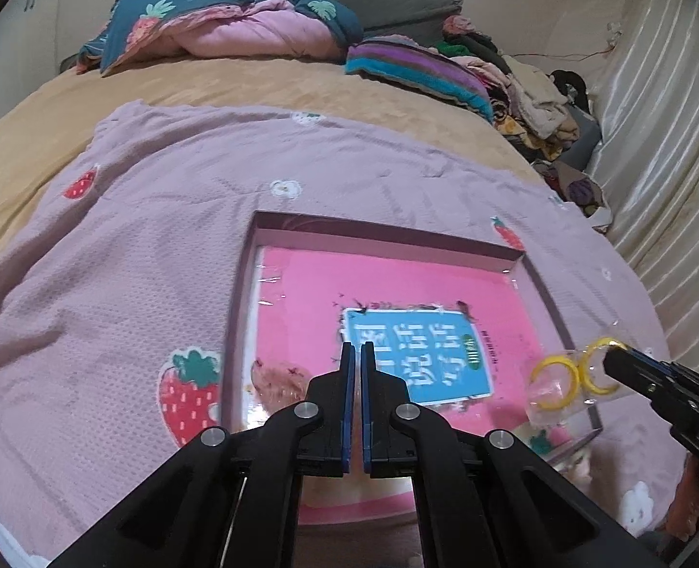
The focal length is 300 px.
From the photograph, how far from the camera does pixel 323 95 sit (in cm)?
59.1

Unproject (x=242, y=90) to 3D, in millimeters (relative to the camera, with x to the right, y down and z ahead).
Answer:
(-238, -422, 524)

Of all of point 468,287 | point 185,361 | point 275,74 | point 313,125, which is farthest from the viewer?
point 275,74

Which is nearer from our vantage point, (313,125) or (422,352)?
(422,352)

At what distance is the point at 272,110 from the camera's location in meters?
0.424

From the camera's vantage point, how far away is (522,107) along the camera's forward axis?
1.212 metres

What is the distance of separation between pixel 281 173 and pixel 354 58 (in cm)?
80.1

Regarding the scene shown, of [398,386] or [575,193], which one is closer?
[398,386]

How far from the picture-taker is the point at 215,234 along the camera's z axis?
0.240 m

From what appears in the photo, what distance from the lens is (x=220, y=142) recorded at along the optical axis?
33.4 centimetres

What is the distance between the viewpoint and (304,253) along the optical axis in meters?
0.265

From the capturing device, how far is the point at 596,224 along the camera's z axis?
1116 millimetres

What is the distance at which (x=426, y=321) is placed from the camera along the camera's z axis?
248 mm

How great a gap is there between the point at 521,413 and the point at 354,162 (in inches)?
14.02

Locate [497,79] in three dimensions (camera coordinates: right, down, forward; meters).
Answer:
(0.755, -1.058, 1.135)

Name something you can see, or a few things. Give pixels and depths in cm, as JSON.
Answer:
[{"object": "blanket", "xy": [116, 262], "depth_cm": 18.7}, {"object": "tray", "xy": [382, 231], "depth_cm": 26.8}]

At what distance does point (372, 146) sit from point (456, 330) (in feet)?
1.042

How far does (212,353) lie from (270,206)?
6.24 inches
